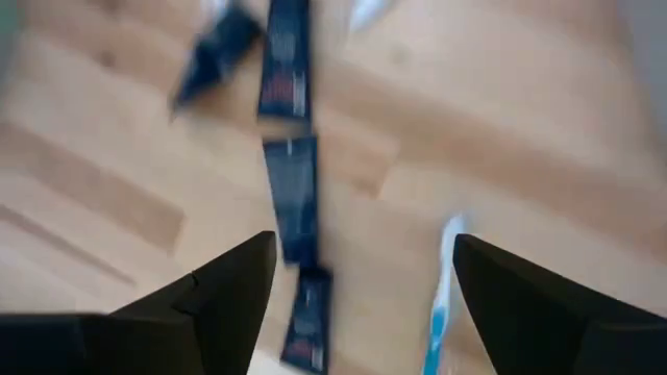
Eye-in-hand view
Q: Would a person carrying the blue toothbrush at 443,292 over to the navy tube at 294,198 have to move it toward the right or the left side of the photo?
A: left
Q: In the photo, which way is away from the blue toothbrush at 443,292 for the gripper, vertically speaking?
A: up
Q: Starting from the navy tube at 294,198, which way in the image do you go to reach the blue toothbrush at 443,292: up or down?
A: down
